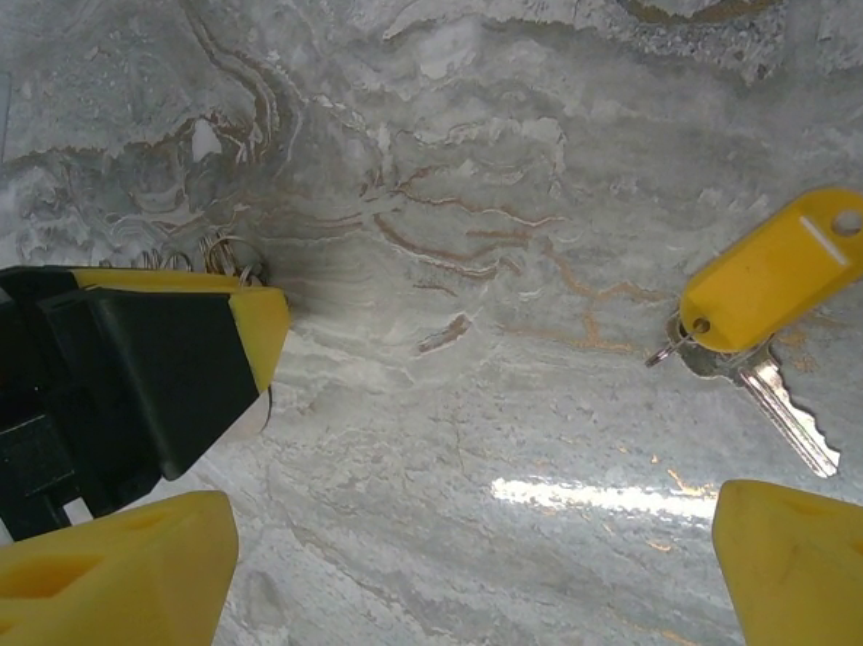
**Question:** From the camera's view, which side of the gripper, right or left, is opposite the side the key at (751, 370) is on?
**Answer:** left

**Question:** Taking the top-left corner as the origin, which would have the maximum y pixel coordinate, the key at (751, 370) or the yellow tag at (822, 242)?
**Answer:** the key

